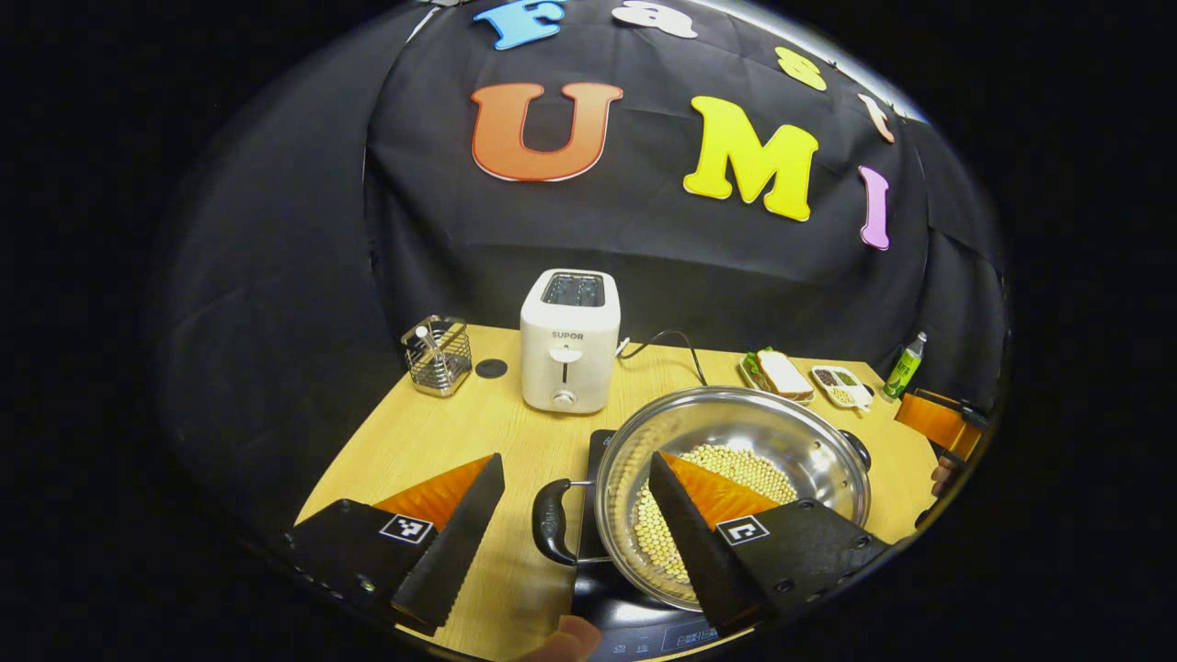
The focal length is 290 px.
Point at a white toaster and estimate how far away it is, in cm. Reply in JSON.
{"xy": [570, 341], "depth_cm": 32.5}
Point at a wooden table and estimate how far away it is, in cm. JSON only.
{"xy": [433, 441], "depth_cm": 30.2}
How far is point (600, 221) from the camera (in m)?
0.535
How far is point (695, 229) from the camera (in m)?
0.542
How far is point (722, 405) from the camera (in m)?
0.276
